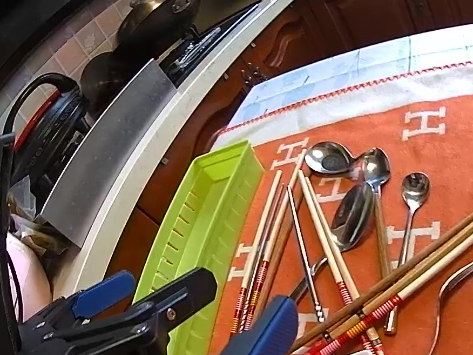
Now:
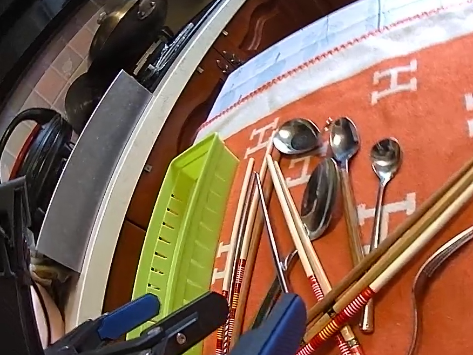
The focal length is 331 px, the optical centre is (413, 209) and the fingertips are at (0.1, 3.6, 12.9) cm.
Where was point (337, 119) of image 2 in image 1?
[372, 149]
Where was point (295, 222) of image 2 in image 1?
[325, 233]
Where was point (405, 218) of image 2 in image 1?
[430, 242]
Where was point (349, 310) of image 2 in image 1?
[377, 313]
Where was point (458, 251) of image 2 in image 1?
out of view
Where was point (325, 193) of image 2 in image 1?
[359, 212]
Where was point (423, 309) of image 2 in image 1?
[442, 317]
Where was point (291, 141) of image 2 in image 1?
[322, 161]
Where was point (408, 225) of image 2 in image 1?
[434, 248]
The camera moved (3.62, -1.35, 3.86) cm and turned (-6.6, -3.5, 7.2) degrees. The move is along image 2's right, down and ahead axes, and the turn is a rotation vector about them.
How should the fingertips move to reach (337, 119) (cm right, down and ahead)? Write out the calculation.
Same point in image 1: (372, 149)
Lens distortion: small
Without the rotation = (372, 149) rotated by (6.6, 3.5, -7.2) degrees = (382, 114)
Disparity in x = 382 − 337 = 45 px
Pixels from centre = 382 − 413 = -31 px
Depth = (focal length × move right − pixels from centre × move ahead) / disparity = (331 × 3.62 − (-31) × 3.86) / 45 = (1198.22 − (-119.66)) / 45 = 1317.88 / 45 = 29.3 cm
Right of the camera ≈ -7.0 cm
Down from the camera ≈ -8.3 cm
Offset = (right, down, depth) − fingertips = (-7.0, -8.3, 29.3) − (0.1, 3.6, 12.9) = (-7.1, -11.9, 16.4) cm
Would the fingertips close on that exact spot? no
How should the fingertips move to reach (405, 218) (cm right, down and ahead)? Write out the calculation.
Same point in image 1: (430, 242)
Lens distortion: small
Without the rotation = (430, 242) rotated by (6.6, 3.5, -7.2) degrees = (452, 200)
Disparity in x = 452 − 405 = 47 px
Pixels from centre = 452 − 413 = 39 px
Depth = (focal length × move right − pixels from centre × move ahead) / disparity = (331 × 3.62 − 39 × 3.86) / 47 = (1198.22 − 150.54) / 47 = 1047.68 / 47 = 22.3 cm
Right of the camera = (x − centre x) × depth / focal length = (405 − 413) × 22.3 / 331 = -0.5 cm
Down from the camera = (y − centre y) × depth / focal length = (218 − 209) × 22.3 / 331 = 0.6 cm
Offset = (right, down, depth) − fingertips = (-0.5, 0.6, 22.3) − (0.1, 3.6, 12.9) = (-0.6, -3.0, 9.4) cm
Would the fingertips close on that exact spot? no
